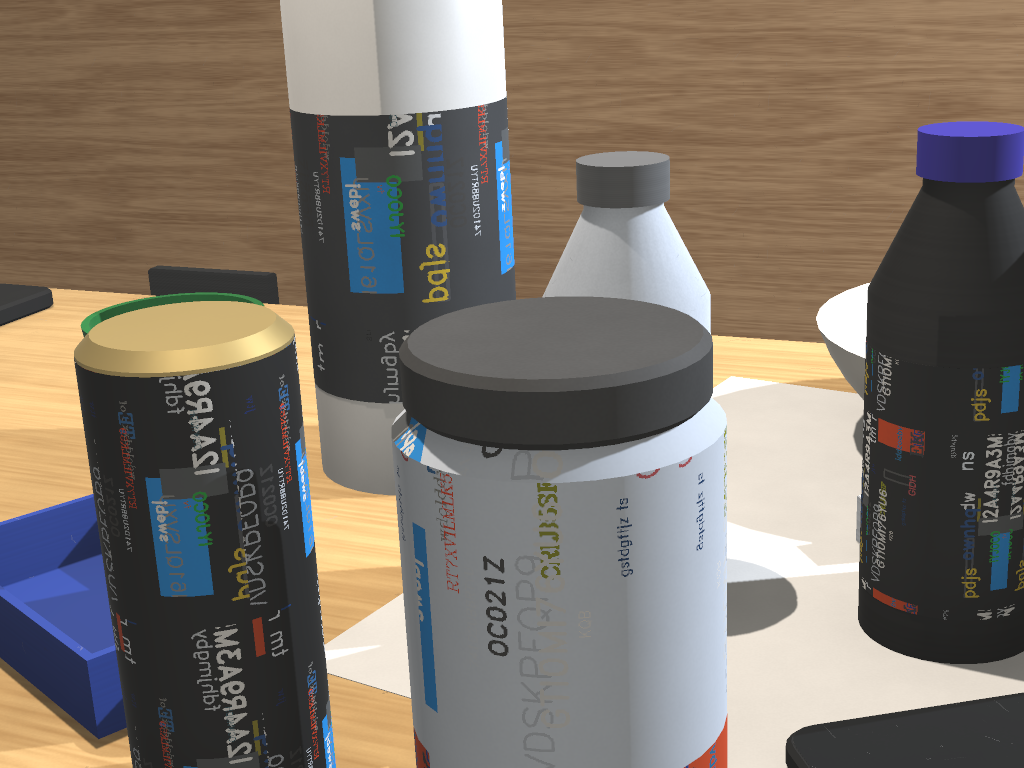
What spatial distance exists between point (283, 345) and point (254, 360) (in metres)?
0.01

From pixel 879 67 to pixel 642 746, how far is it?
2613 mm

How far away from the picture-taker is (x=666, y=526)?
30.0 centimetres

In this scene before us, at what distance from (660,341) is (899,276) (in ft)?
0.48

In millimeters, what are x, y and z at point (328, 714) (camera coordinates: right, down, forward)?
(-49, 88, 390)

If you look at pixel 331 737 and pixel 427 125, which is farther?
pixel 427 125

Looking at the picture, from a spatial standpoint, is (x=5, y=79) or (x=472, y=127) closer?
(x=472, y=127)

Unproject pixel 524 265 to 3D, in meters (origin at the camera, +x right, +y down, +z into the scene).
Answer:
(0.027, -0.254, 3.142)

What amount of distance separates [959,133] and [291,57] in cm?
26.7

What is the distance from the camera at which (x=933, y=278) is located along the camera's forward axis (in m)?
0.42

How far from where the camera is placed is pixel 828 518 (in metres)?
0.56

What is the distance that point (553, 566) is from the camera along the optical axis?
0.972 feet

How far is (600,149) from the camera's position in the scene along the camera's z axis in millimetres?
3000

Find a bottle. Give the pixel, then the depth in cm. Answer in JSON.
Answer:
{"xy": [948, 409], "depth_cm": 42.6}

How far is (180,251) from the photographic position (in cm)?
345.8

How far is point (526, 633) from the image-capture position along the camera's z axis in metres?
0.30

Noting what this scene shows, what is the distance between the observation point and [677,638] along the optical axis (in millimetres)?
310

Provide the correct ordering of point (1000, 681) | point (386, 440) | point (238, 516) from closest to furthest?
point (238, 516), point (1000, 681), point (386, 440)
